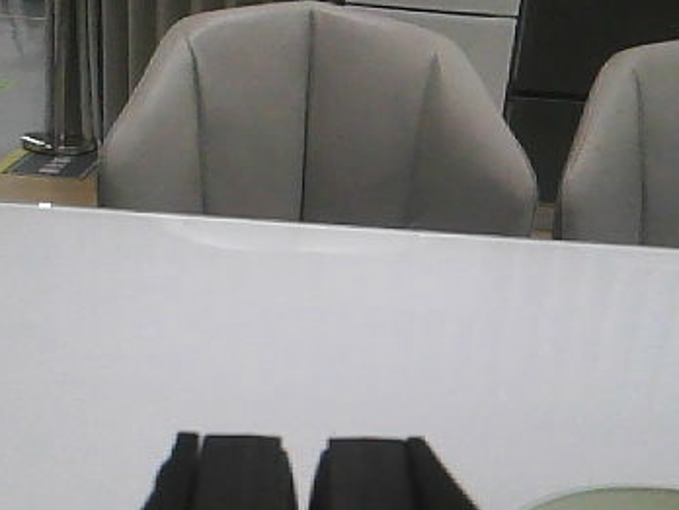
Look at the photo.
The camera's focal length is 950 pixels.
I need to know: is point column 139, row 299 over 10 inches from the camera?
yes
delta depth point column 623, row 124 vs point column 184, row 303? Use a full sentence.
Depth-wise, point column 623, row 124 exceeds point column 184, row 303 by 18.3 inches.
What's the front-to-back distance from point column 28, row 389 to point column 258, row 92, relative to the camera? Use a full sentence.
In this image, point column 258, row 92 is behind point column 28, row 389 by roughly 23.3 inches.
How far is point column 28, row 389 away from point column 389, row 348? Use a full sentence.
Measured in 3D, the distance from point column 28, row 389 to point column 389, row 348 is 9.2 inches.
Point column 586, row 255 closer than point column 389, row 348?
no
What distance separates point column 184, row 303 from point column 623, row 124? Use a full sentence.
The 3D distance between point column 184, row 303 and point column 623, row 124 comes to 26.4 inches.
